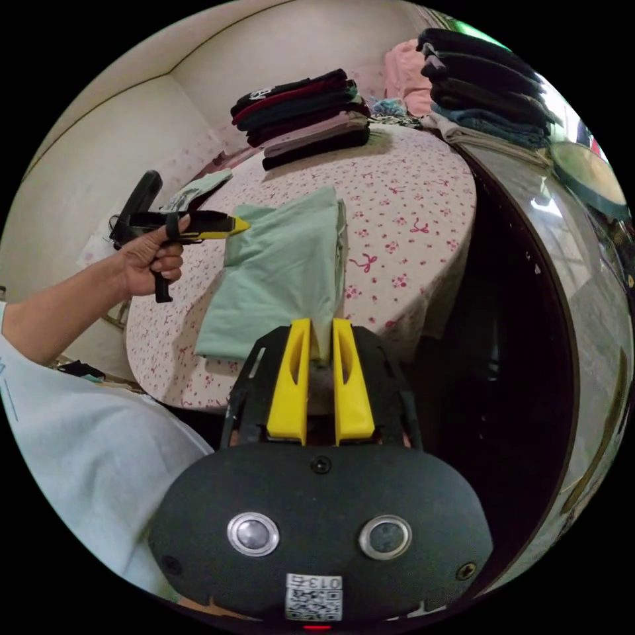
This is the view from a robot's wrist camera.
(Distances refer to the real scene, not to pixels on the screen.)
- Please estimate how far pixel (280,265) lies from pixel (206,291).
- approximately 18.4cm
- What is the Euclidean distance between pixel (174,409) and pixel (383,300)?
- approximately 35.6cm
- How far is pixel (299,190) from pixel (190,260)?
- approximately 31.8cm
